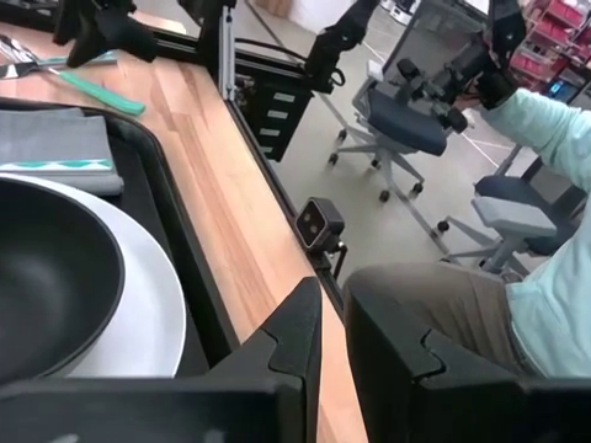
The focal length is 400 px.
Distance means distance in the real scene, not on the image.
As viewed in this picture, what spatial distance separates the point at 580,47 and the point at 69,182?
17.408 ft

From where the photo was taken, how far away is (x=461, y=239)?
8.849ft

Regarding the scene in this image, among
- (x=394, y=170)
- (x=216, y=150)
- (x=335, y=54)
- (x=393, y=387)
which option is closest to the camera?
(x=393, y=387)

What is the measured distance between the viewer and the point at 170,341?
291 mm

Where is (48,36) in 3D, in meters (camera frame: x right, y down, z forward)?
(-0.354, -0.266, 0.570)

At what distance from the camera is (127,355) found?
0.929 feet

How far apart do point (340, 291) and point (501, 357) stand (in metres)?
0.33

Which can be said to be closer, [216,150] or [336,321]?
[336,321]

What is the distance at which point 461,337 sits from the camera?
0.61m

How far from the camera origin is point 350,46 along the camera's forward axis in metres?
0.80

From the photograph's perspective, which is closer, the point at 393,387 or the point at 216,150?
the point at 393,387

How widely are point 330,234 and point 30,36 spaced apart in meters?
0.50

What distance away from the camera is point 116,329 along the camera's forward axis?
0.29 m

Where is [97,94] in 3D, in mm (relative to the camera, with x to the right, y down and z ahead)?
(-254, -164, 512)

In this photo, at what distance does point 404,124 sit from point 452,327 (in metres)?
2.12

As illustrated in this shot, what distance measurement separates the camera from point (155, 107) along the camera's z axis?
55.4 centimetres

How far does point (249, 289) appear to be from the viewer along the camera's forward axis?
1.273ft
